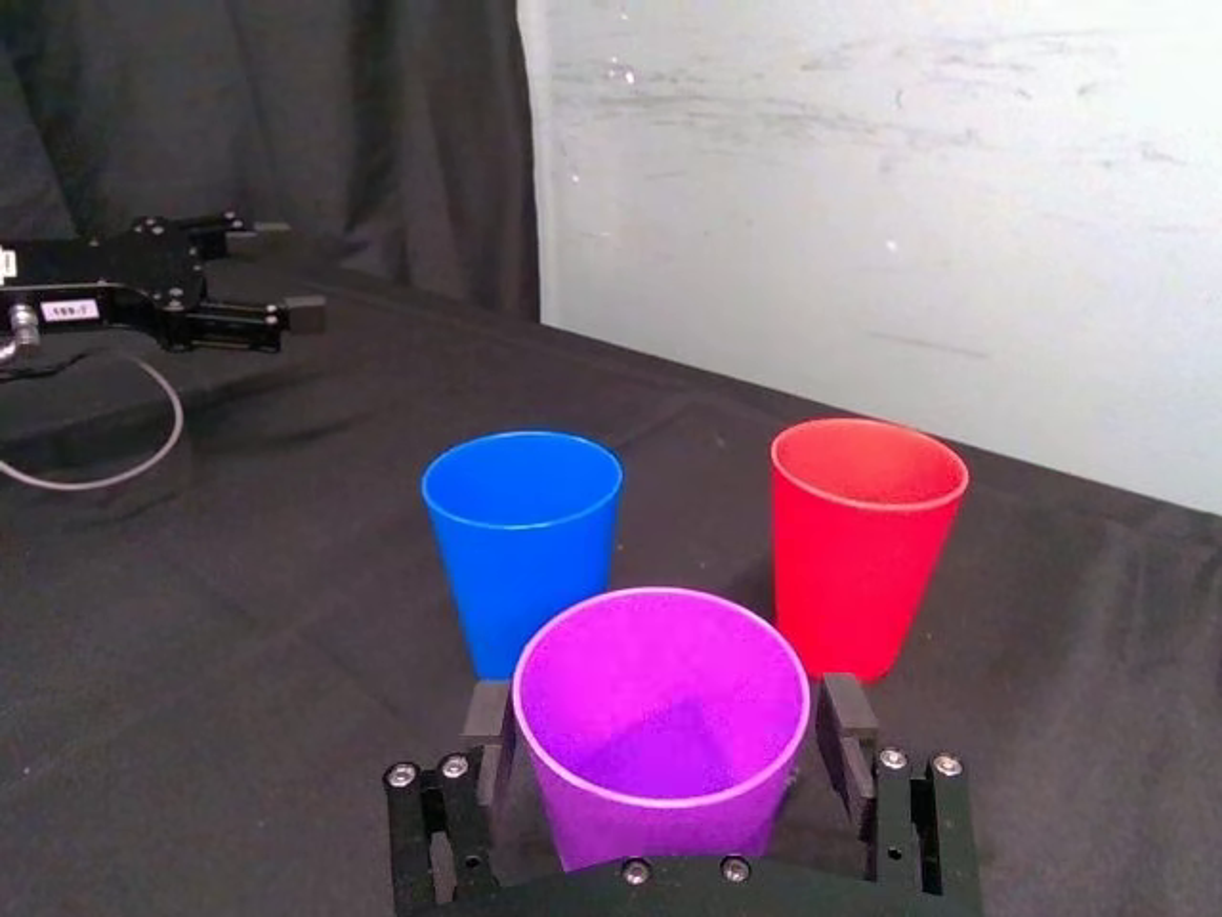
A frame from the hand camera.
* **the red cup at (846, 467) overall length:** 0.094 m
* **more remote of the purple cup at (659, 698) and the red cup at (846, 467):** The red cup
* **the red cup at (846, 467) est. width:** 0.054 m
* **camera depth of the blue cup at (524, 501):** 0.278 m
